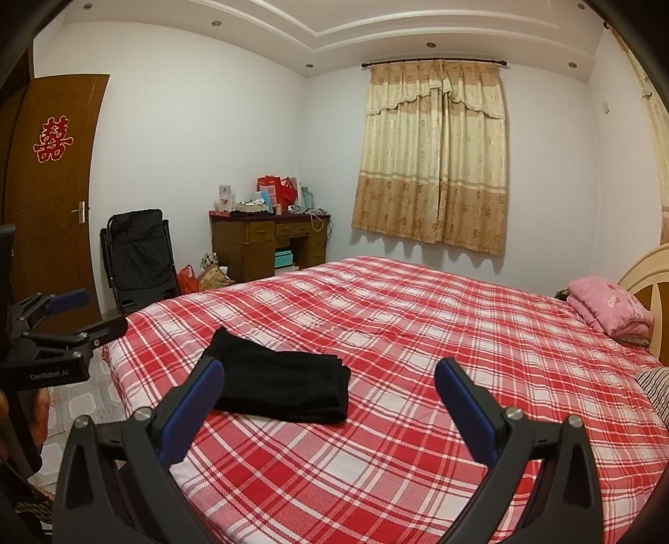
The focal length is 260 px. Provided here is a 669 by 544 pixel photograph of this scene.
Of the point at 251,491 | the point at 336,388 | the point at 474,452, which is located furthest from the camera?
the point at 336,388

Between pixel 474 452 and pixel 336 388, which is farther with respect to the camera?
pixel 336 388

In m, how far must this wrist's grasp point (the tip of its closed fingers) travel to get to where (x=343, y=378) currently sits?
0.336

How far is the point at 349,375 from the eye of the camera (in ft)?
1.526

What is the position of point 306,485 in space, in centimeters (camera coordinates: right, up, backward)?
(-2.5, -25.5, -25.7)

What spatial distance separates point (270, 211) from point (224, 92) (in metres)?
1.404

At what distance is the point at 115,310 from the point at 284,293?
5.817 ft

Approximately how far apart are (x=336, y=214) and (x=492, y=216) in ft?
5.381

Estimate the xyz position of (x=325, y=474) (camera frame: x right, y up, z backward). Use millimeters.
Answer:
(0, -249, -274)

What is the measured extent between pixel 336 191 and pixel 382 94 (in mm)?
1229

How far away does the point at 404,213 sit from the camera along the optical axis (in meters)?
2.273

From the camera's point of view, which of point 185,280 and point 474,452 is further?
point 185,280

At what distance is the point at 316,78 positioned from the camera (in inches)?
99.37

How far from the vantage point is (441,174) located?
1.968 meters

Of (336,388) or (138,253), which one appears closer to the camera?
(336,388)

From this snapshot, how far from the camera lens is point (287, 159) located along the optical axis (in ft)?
9.034

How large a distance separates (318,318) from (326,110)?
2.853 m

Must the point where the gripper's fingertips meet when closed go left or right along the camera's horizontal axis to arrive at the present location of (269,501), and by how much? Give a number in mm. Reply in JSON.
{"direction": "left", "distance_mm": 71}

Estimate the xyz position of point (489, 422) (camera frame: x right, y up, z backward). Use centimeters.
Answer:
(5.8, -4.8, -6.8)

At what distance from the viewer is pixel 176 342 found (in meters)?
0.491

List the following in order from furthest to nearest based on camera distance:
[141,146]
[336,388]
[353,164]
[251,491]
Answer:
[353,164]
[141,146]
[336,388]
[251,491]

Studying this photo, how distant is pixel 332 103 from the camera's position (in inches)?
98.07

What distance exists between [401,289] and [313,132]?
257.2cm

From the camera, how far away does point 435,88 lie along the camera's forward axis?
173.4 centimetres

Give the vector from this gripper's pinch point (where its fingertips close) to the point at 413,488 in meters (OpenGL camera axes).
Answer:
(0.113, -0.225, -0.113)

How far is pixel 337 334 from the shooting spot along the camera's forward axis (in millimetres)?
642

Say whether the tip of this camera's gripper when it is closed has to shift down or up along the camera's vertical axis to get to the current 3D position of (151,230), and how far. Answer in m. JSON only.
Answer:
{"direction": "up", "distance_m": 0.475}
